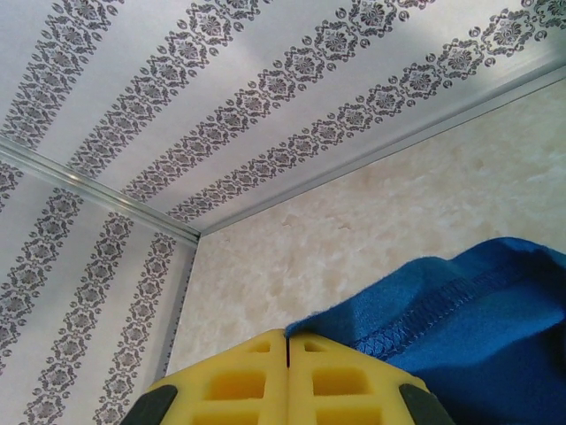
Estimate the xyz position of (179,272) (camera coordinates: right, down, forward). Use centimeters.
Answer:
(-30.0, 16.1, 100.0)

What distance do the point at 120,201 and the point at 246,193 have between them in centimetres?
34.8

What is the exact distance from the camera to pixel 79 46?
543 mm

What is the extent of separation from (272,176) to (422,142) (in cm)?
32.8

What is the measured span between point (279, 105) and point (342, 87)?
11.4cm

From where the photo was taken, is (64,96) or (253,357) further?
(64,96)

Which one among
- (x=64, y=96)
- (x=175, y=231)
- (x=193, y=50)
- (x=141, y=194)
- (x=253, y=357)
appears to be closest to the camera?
(x=253, y=357)

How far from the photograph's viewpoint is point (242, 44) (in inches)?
20.07

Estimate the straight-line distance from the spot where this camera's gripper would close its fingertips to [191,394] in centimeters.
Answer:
3.7

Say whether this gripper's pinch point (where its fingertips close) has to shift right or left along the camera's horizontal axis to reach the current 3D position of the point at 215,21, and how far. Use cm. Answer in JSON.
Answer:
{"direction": "left", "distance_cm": 9.6}

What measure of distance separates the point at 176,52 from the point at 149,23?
5.2 centimetres

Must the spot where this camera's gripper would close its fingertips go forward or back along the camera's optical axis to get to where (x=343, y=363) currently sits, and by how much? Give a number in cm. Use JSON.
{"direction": "back", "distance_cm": 2.2}

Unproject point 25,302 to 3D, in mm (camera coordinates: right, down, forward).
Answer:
(-543, 181, 724)

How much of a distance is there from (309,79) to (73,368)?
0.770 metres

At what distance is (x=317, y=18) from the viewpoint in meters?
0.462

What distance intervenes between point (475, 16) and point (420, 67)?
0.292 feet

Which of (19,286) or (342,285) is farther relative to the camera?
(19,286)

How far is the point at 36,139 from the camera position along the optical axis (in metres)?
0.749

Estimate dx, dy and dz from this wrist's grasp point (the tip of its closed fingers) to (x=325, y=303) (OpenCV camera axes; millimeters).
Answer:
(67, 106, 471)

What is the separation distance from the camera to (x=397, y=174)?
57.0cm

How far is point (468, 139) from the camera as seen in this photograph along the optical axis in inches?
19.82

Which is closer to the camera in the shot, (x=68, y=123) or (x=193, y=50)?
(x=193, y=50)

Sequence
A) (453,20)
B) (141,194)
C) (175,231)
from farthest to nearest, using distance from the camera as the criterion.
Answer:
(175,231), (141,194), (453,20)

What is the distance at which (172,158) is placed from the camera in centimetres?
76.2

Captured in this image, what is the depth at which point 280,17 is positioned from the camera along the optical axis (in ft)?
1.533

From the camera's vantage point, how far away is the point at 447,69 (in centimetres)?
50.2

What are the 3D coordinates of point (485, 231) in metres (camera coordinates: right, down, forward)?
(0.252, 0.019, 0.429)
